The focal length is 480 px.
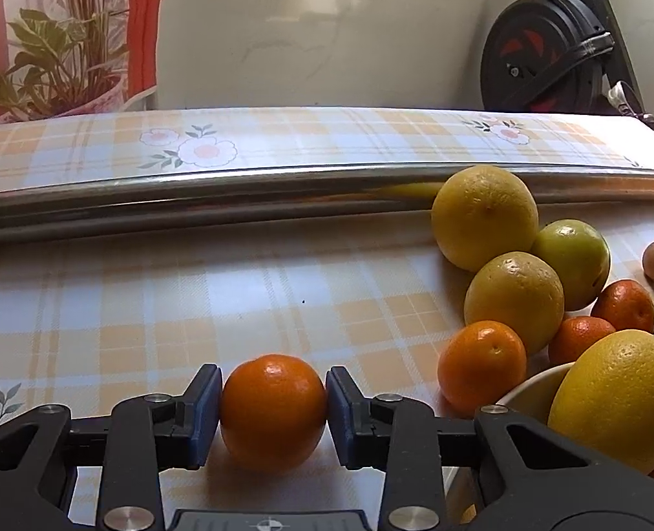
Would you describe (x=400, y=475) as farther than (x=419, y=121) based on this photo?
No

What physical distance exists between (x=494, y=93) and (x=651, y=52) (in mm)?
518

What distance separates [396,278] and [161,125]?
0.203 meters

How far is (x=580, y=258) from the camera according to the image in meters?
0.217

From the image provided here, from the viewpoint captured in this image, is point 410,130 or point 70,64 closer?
point 410,130

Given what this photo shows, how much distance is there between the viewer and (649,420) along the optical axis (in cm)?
13.2

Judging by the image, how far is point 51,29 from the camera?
0.687 metres

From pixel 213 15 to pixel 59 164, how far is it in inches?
41.23

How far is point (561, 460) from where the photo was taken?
0.078 m

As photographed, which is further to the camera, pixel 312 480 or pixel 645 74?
pixel 645 74

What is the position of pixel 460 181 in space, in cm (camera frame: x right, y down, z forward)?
(6.5, -4.0, 22.5)

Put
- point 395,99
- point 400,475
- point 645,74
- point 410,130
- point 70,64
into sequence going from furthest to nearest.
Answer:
point 395,99, point 645,74, point 70,64, point 410,130, point 400,475

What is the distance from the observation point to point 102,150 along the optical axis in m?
0.287

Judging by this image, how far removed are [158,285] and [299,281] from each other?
6.6 centimetres

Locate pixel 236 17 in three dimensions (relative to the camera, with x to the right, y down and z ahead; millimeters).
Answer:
(-226, -663, 1155)

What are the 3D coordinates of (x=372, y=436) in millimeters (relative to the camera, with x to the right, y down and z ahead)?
(11, 38, 103)

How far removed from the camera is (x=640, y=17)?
3.382ft

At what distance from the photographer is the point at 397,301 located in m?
0.228

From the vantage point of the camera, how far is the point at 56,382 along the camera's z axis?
0.537 ft

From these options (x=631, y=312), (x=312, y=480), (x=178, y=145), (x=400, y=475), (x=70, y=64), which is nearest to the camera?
(x=400, y=475)

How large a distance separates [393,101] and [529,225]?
1.387 metres

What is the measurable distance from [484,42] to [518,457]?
1.631 metres

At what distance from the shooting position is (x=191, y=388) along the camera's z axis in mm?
120
